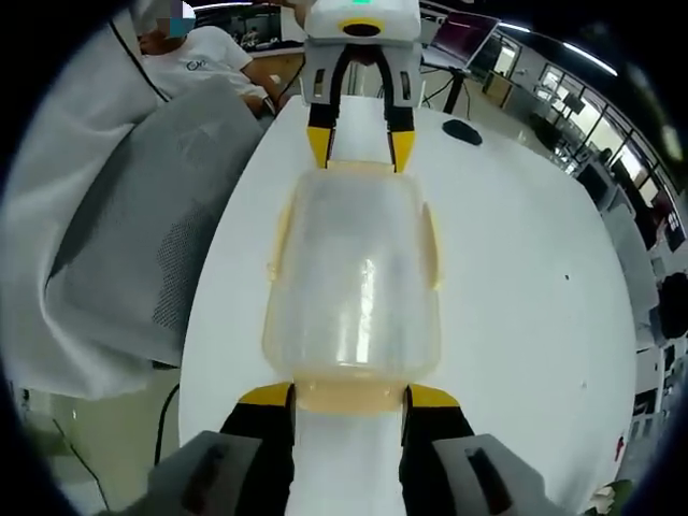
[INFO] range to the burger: Not visible
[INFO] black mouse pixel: <464, 131>
